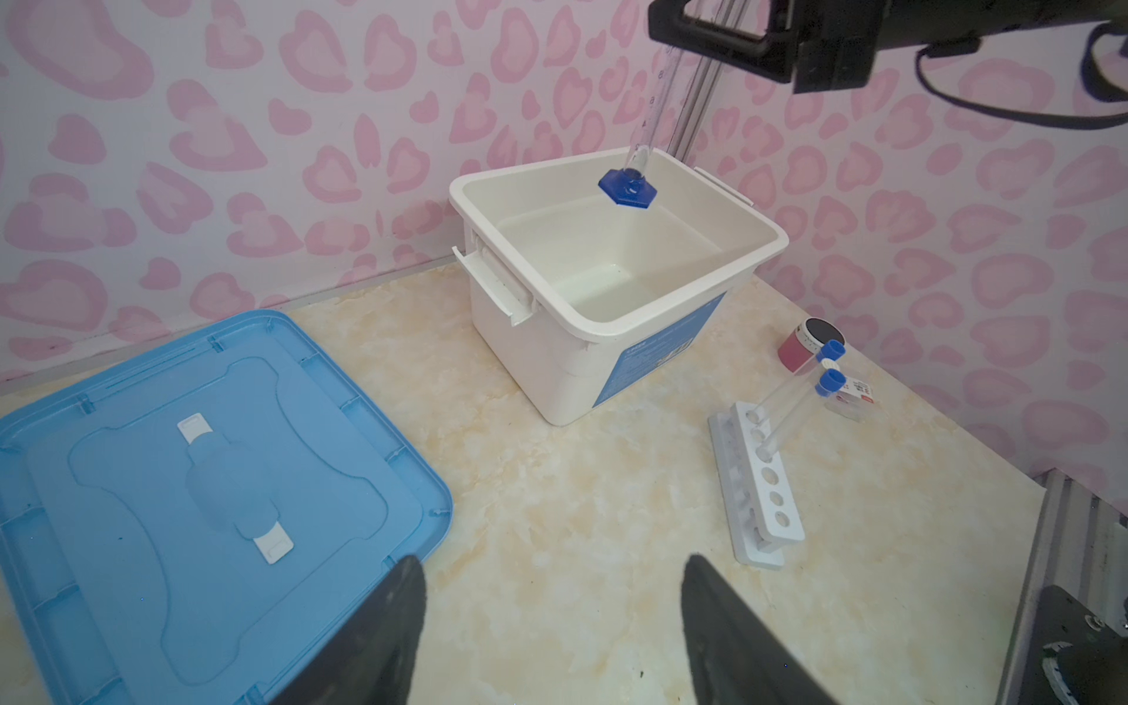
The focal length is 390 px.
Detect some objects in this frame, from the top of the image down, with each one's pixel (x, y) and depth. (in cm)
- white plastic bin: [580, 294]; 58.7 cm
- blue plastic lid: [831, 381]; 31.9 cm
- small white box: [855, 401]; 52.0 cm
- white test tube rack: [762, 514]; 36.3 cm
- blue plastic lid: [190, 520]; 31.6 cm

